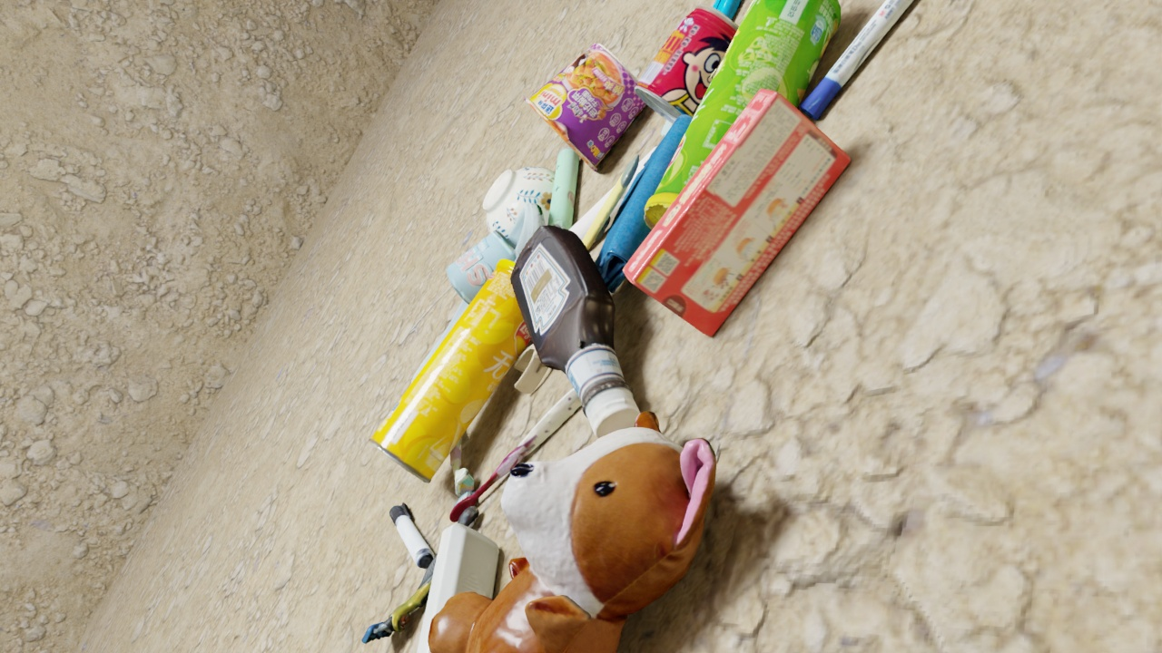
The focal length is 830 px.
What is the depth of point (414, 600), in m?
0.70
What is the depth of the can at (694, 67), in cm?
75.9
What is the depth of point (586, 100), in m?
0.84
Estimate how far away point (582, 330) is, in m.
0.62
